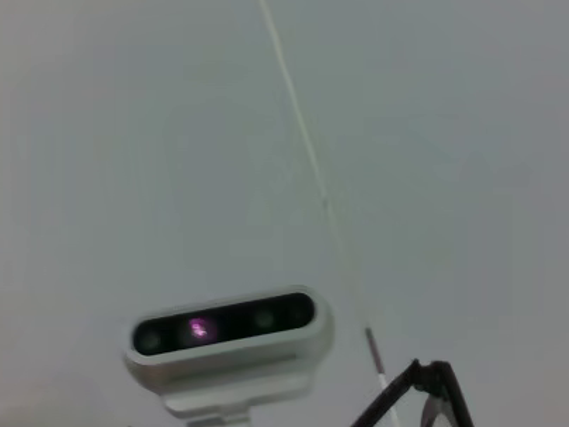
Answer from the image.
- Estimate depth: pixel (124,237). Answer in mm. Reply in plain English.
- Seen from the camera, pixel (124,237) lies at a depth of 801 millimetres.
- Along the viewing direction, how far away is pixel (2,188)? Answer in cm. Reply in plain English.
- Looking through the camera, pixel (2,188) is about 79 centimetres away.
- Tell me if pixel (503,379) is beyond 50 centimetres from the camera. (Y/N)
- Y
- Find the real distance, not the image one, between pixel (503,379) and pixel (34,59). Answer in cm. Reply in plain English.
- The distance from pixel (503,379) to pixel (34,59) is 54 centimetres.
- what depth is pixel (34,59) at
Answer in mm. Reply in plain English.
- Pixel (34,59) sits 794 millimetres from the camera.
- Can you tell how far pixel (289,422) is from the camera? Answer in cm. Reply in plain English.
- The camera is separated from pixel (289,422) by 81 centimetres.
